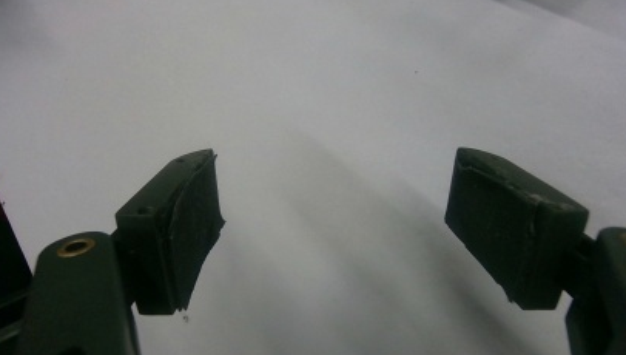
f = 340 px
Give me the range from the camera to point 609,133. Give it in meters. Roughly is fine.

Somewhere near 0.12 metres.

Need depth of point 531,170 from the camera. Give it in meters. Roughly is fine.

Around 0.12 metres.

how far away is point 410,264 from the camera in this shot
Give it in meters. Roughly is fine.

0.12 metres.

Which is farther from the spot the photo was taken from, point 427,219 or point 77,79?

Point 77,79 sits farther back.

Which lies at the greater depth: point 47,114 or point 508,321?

Point 47,114, by depth.

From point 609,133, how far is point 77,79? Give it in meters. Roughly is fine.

Around 0.27 metres.

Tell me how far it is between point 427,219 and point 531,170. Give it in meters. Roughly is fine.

Just about 0.04 metres.

